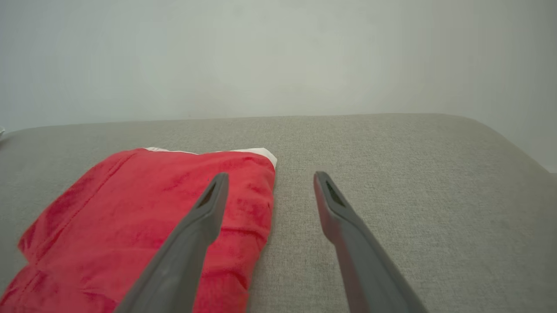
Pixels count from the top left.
[request] Range to point (406,128) in inches? Tell me briefly.
[reply] Judging by eye, point (406,128) is 12.5 inches from the camera.
[request] Point (477,35) is it farther from camera than point (217,262)? (Y/N)
[reply] Y.
[request] I'm trying to figure out how much farther back point (466,222) is than point (334,230). Any idea in inches? Answer in a sentence.
[reply] How much farther point (466,222) is than point (334,230) from the camera: 3.9 inches.
[request] distance from camera to point (257,266) in inches? Answer in a sentence.
[reply] The estimated depth of point (257,266) from the camera is 6.5 inches.
[request] Compute the depth of point (196,236) in camera coordinates. Report lengths in inches. Tell me briefly.
[reply] From the lens, point (196,236) is about 2.9 inches away.
